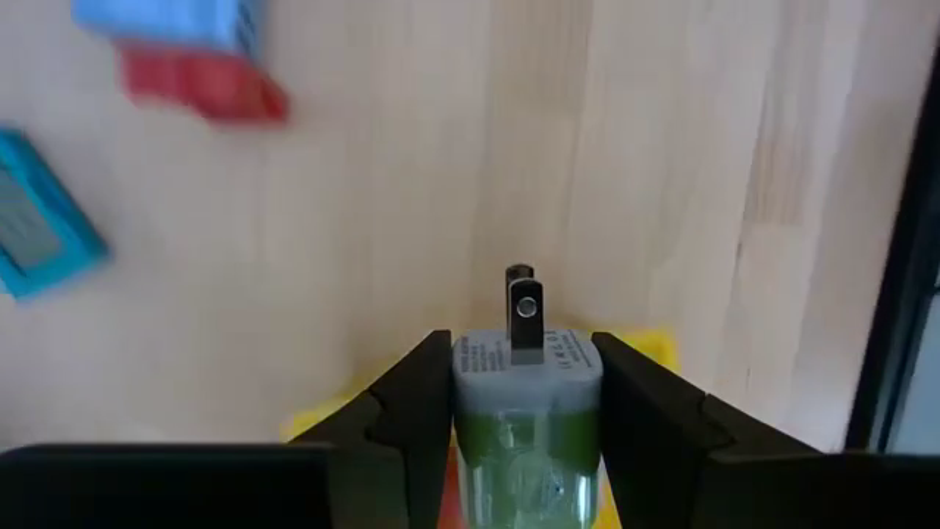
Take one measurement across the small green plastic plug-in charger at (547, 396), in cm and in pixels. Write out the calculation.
True size: about 2.5 cm
Edge pixels: (457, 396), (599, 396)
Apparent size = 599 - 457 = 142 px
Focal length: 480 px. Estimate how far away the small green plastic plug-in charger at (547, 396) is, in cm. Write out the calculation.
Distance from the camera = focal length * true size / apparent size = 480 * 2.5 / 142 = 8.5 cm
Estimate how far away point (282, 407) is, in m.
0.233
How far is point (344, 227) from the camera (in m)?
0.222
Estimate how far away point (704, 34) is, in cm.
23.0
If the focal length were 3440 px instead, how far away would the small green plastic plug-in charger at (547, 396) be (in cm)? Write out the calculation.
Distance from the camera = focal length * true size / apparent size = 3440 * 2.5 / 142 = 60.6 cm
